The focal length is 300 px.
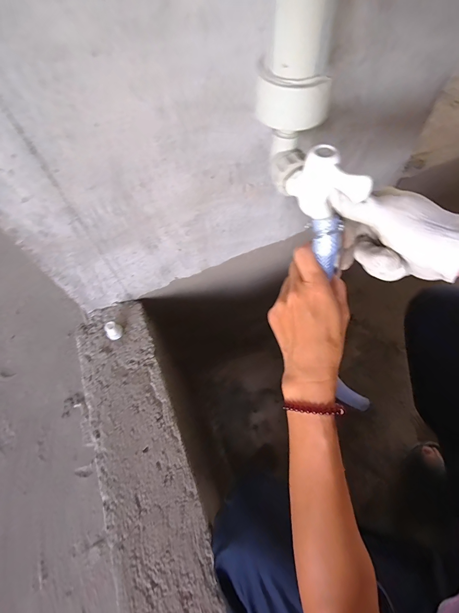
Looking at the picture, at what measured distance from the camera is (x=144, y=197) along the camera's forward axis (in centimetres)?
37.0

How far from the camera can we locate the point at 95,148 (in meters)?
0.305

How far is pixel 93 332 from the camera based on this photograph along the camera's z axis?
492mm

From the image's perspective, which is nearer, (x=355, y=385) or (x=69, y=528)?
(x=69, y=528)

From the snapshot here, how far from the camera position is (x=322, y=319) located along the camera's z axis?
0.905ft

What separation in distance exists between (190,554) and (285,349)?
0.868 ft

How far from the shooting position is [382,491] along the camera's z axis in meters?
0.652

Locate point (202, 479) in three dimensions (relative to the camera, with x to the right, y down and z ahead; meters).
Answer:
(-0.055, 0.351, 0.615)

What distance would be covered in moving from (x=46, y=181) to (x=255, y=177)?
0.248 meters

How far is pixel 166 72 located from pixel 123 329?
0.347 m

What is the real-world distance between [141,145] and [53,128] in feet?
0.265

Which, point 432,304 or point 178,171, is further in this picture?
point 432,304

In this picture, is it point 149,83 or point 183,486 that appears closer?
point 149,83

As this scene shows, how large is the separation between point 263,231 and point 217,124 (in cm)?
21.0

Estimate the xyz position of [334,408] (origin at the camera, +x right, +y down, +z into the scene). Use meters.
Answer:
(0.092, 0.089, 0.265)

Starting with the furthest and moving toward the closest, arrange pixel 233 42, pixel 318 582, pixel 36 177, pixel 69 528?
pixel 69 528
pixel 36 177
pixel 233 42
pixel 318 582

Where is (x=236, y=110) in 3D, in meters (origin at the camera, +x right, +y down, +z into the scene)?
(0.008, -0.212, 0.327)

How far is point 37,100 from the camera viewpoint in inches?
10.18

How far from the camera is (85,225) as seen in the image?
0.371 meters

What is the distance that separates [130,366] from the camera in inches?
18.19

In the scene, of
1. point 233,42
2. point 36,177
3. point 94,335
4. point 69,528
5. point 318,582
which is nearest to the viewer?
point 318,582

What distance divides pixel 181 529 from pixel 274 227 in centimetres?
45.2

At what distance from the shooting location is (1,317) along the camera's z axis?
0.938 m
